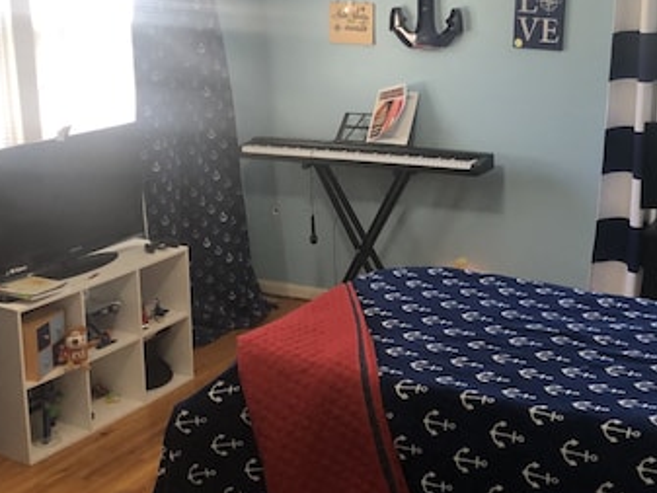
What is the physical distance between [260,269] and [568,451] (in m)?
3.15

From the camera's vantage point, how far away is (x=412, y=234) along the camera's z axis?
4.83 meters

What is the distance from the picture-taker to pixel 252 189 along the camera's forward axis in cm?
518

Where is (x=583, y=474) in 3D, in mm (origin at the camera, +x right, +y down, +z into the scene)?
(581, 517, 2281)

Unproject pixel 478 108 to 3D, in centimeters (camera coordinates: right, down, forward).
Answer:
(68, -63, 447)

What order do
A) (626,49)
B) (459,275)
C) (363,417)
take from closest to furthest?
(363,417) → (459,275) → (626,49)

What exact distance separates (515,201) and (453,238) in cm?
38

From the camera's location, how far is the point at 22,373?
357cm

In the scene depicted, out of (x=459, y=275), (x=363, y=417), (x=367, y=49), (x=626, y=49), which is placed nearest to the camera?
(x=363, y=417)

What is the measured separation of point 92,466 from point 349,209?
5.74 feet

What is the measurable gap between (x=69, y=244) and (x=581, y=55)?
2244 mm

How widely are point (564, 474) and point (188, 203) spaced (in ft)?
8.81

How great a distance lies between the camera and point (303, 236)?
202 inches

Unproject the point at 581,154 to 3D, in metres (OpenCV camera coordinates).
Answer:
(1.11, -0.40, 4.28)

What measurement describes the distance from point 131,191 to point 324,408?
6.48 ft

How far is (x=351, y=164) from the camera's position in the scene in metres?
4.46

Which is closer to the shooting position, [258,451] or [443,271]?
[258,451]

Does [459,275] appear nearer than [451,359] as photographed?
No

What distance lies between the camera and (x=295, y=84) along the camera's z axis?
16.3 ft

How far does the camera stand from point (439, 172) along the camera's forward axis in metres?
4.29

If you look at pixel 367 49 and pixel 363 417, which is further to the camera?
pixel 367 49

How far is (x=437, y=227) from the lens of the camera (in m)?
4.75

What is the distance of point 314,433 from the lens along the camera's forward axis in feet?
8.19
